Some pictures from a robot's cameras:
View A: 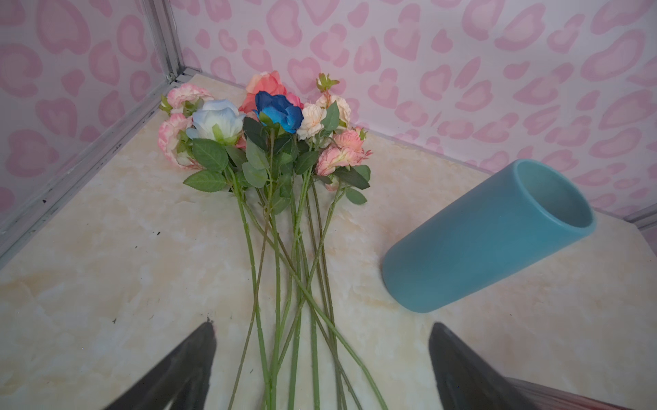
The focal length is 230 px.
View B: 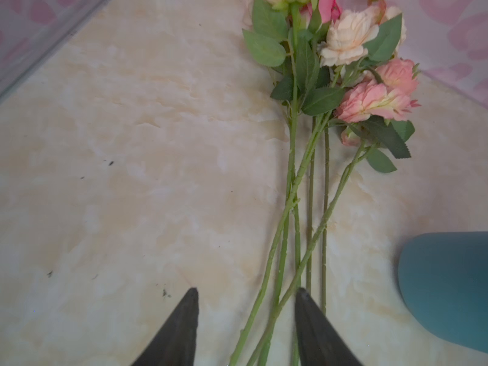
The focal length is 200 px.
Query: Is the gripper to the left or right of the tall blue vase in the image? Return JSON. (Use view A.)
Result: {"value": "left"}
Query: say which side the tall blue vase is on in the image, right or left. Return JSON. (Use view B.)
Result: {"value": "right"}
